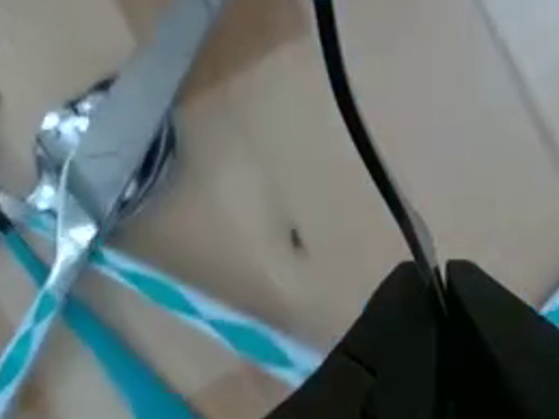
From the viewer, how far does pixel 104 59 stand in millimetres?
209

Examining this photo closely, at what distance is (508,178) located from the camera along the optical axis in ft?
0.62

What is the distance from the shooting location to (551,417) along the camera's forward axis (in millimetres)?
60

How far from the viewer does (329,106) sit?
19.7 cm

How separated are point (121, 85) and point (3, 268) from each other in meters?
0.07

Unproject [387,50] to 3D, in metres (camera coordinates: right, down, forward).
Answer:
(0.030, -0.044, 0.191)

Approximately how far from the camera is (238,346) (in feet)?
0.66

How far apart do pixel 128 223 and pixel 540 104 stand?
0.12 m

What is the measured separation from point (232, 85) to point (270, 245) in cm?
4.7

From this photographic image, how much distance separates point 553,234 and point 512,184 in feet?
0.06

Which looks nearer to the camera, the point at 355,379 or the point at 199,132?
the point at 355,379

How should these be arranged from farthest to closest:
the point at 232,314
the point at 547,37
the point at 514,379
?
the point at 232,314
the point at 547,37
the point at 514,379

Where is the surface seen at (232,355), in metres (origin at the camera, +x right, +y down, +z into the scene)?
(-0.013, 0.043, 0.213)

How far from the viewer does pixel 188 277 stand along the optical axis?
212 millimetres

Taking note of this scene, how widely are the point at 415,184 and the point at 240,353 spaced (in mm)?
68

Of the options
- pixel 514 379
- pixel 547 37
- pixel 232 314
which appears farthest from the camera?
pixel 232 314

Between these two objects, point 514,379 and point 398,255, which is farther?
point 398,255

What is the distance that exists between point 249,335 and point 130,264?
3.9 centimetres

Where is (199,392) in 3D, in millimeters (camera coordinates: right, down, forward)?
(-23, 54, 217)

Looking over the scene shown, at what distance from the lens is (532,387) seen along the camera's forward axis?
6.5 centimetres

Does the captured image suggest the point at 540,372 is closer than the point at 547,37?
Yes

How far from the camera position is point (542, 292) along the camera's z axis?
190mm

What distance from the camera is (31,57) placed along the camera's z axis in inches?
8.42
